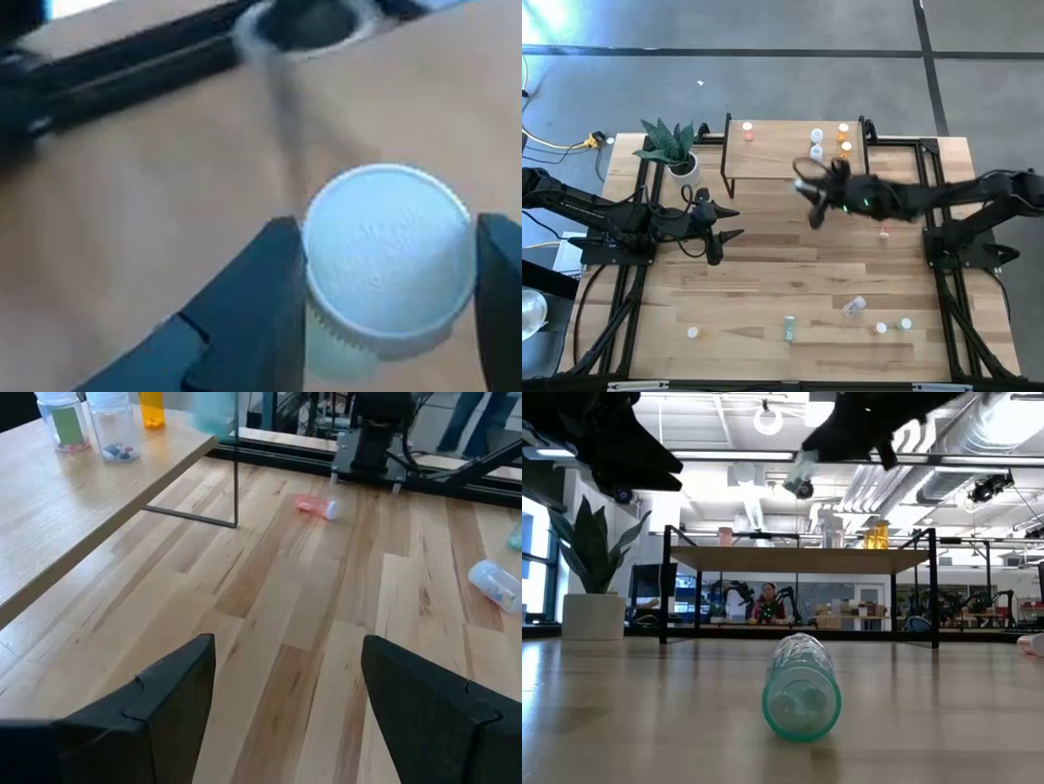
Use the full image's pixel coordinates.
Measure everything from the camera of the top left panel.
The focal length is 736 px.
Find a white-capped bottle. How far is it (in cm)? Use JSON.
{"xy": [381, 258], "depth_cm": 10.2}
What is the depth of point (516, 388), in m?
0.082
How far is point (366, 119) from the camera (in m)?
0.313
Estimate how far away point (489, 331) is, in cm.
9.0
